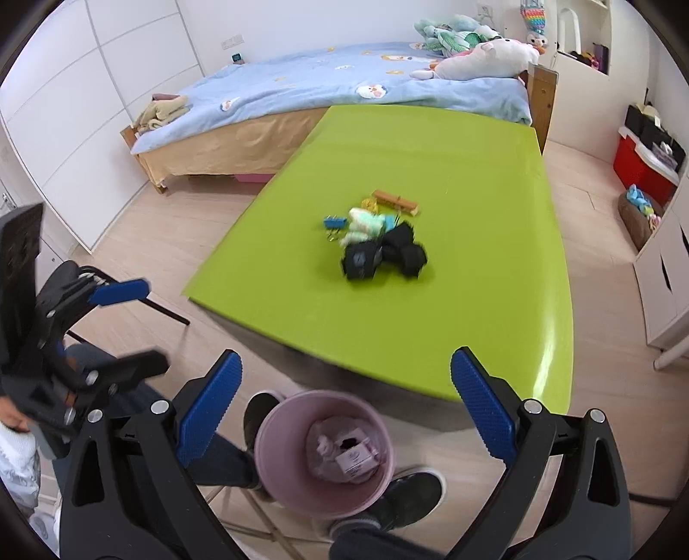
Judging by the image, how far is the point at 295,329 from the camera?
0.246 m

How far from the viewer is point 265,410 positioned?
521 mm

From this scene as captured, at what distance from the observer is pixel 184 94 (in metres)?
1.089

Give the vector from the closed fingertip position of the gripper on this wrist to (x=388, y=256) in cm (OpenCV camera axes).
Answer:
(4.0, -5.8, 11.7)

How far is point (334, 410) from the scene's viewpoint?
465 millimetres

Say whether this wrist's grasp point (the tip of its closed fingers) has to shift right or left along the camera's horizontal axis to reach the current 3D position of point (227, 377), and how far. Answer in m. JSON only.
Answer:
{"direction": "left", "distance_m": 0.048}

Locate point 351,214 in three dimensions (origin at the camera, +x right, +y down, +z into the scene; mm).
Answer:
(7, -67, 269)

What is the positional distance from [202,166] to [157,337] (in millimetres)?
760

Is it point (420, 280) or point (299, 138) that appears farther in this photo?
point (299, 138)

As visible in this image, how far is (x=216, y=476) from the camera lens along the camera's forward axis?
26.1 centimetres

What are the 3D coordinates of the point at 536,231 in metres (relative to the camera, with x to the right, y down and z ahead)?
(0.241, -0.059, 0.265)

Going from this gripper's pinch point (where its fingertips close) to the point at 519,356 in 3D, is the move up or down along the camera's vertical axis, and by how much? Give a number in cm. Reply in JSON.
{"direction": "down", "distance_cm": 3.2}

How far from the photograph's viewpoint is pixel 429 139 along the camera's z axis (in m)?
0.410

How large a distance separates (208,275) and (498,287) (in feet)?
1.111

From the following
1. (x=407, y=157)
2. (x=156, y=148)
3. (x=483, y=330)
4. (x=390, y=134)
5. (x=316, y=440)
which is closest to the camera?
(x=483, y=330)

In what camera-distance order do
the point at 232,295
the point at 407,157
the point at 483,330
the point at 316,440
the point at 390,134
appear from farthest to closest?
1. the point at 316,440
2. the point at 390,134
3. the point at 407,157
4. the point at 232,295
5. the point at 483,330

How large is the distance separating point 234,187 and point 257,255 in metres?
1.054

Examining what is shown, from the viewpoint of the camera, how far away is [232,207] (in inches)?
42.18

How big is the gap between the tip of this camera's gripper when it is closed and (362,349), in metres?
0.099

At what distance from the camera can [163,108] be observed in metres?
0.912

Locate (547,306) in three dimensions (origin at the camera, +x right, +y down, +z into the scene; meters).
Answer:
(0.208, 0.028, 0.212)

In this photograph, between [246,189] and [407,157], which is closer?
[407,157]

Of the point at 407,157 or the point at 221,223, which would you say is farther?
the point at 221,223

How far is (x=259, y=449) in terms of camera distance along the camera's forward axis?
0.330 metres

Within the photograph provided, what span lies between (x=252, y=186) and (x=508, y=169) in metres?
1.090

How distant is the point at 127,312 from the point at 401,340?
115.9cm

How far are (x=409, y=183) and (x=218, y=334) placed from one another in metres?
0.667
